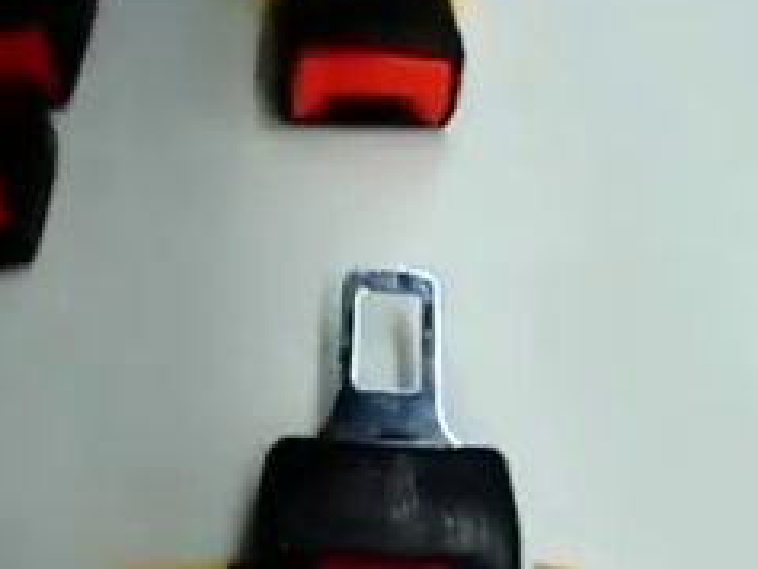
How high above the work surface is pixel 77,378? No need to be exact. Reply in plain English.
Pixel 77,378 is 0 millimeters above the work surface.
